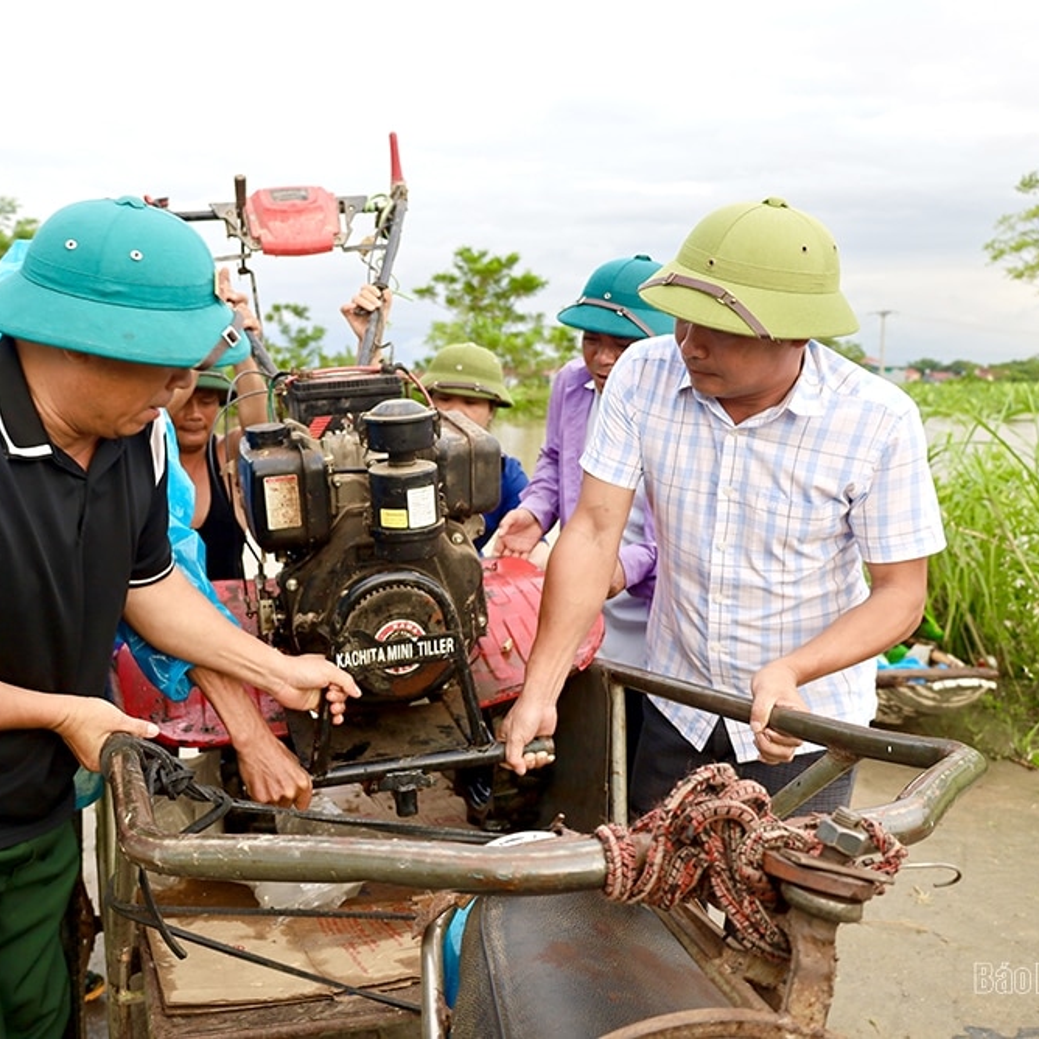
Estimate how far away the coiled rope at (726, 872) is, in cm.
109.5
